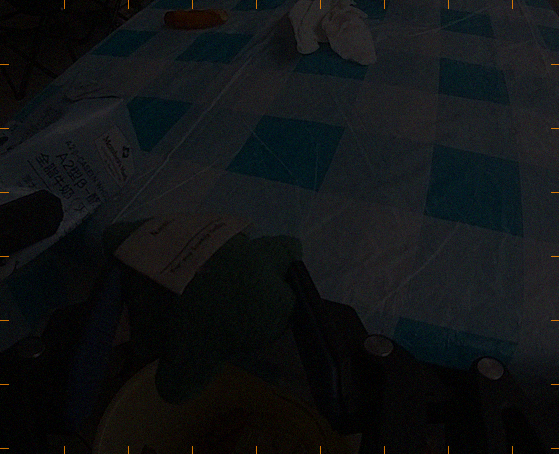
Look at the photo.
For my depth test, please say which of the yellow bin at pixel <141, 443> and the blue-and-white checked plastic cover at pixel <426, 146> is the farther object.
The yellow bin.
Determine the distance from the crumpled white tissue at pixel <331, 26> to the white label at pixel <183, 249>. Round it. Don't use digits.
Twenty-six centimetres.
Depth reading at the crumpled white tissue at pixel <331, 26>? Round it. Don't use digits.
Twenty-nine centimetres.
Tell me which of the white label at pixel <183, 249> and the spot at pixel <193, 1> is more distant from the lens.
The spot at pixel <193, 1>.
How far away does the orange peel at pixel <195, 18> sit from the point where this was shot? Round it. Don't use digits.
Thirty-three centimetres.
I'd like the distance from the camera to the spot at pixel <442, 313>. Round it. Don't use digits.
Fifteen centimetres.
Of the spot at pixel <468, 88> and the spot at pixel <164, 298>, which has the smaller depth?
The spot at pixel <164, 298>.
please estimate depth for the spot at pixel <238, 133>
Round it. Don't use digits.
Twenty-three centimetres.
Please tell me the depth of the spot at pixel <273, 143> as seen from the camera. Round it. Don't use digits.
Twenty-two centimetres.
